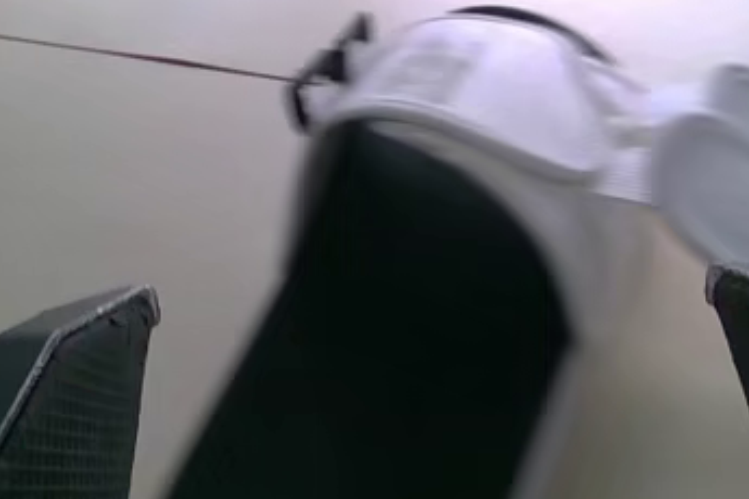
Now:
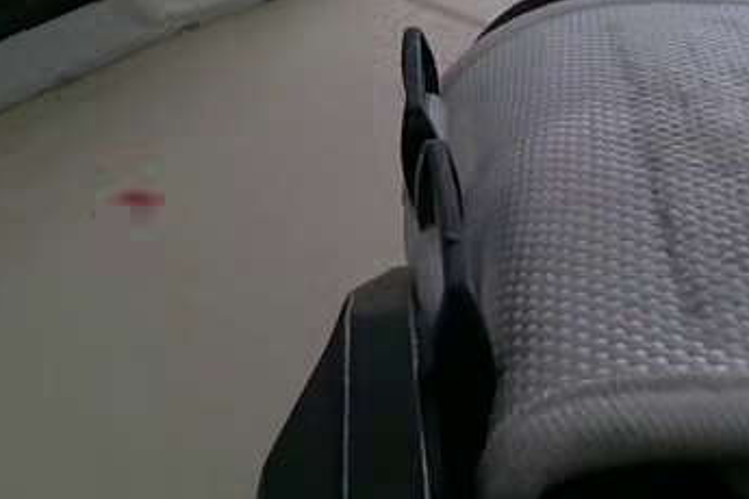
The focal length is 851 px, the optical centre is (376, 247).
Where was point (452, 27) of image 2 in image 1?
[23, 49]
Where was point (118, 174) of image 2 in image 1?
out of view
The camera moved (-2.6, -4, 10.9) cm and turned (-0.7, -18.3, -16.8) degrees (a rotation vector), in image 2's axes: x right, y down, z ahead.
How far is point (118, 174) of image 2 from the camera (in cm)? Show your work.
In image 1: out of view, so can't triangulate
Depth ≈ 22.4 cm
